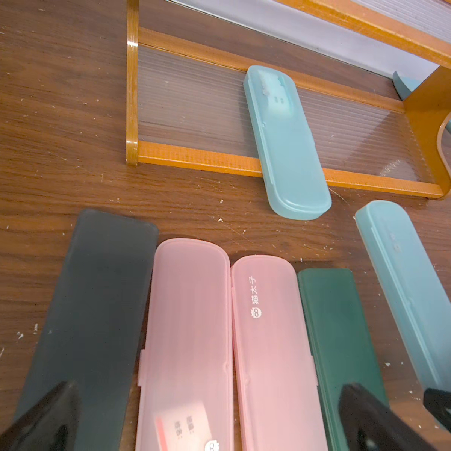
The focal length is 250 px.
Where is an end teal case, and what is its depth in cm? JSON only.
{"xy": [296, 185], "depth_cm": 28.8}
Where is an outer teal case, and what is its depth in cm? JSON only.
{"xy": [446, 365], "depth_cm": 23.0}
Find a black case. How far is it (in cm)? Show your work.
Position in the image: (88, 345)
Edge pixels: (46, 321), (138, 342)
Apparent size = sqrt((138 - 46)**2 + (342 - 321)**2) = 94 px
True size ~ 6.7 cm
Distance from the camera = focal length * true size / apparent size = 250 * 6.7 / 94 = 17.8 cm
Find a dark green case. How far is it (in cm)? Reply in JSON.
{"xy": [341, 345], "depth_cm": 25.3}
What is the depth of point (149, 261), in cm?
22.0
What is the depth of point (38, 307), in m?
0.21
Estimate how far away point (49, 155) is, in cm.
25.4
